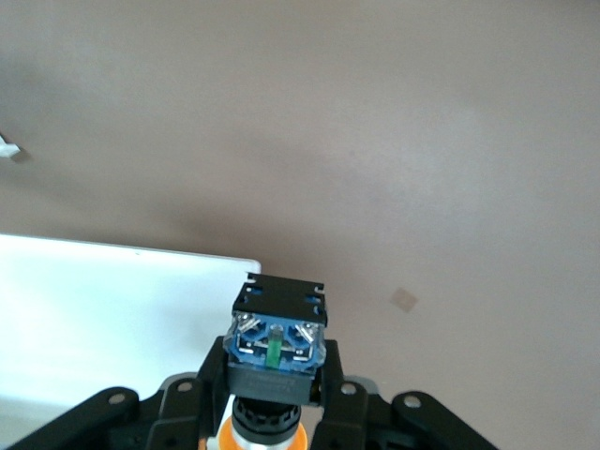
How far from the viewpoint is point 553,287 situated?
44.7 centimetres

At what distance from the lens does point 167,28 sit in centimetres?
47.3

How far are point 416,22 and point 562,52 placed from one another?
172 mm

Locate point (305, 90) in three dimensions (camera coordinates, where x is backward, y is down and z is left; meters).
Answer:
(-0.460, -0.173, -0.003)

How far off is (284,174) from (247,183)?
51 mm

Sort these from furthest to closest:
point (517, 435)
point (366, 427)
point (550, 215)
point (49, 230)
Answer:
point (49, 230), point (517, 435), point (550, 215), point (366, 427)

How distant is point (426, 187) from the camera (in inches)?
17.85

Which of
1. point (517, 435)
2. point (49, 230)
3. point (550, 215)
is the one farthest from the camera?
point (49, 230)

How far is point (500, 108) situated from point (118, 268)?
44.9cm

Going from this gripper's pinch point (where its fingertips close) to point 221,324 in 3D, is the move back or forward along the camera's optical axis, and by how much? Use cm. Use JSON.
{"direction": "forward", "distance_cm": 12.0}

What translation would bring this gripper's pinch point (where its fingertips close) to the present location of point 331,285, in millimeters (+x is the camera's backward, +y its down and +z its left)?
(-314, 18, -49)

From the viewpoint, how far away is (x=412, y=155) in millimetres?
452

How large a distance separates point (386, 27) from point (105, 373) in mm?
491

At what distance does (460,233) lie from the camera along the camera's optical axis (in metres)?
0.454

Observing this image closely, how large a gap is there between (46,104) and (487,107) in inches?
23.07

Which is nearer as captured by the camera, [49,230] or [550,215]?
[550,215]

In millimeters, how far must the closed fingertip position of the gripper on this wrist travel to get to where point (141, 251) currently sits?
164

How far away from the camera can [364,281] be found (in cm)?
47.3

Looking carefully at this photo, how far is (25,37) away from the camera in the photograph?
495mm

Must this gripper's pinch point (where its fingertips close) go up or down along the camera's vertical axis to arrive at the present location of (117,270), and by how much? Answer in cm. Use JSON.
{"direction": "up", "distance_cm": 2.5}

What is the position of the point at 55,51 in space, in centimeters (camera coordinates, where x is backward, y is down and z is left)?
(-49.3, -24.1, 33.8)

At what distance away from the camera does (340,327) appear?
0.481 m

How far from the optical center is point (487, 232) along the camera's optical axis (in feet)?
1.475

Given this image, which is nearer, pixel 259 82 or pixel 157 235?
pixel 259 82

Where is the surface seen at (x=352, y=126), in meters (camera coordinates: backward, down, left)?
(-0.457, -0.127, -0.062)

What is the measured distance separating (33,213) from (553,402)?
752 mm

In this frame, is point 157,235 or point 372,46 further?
point 157,235
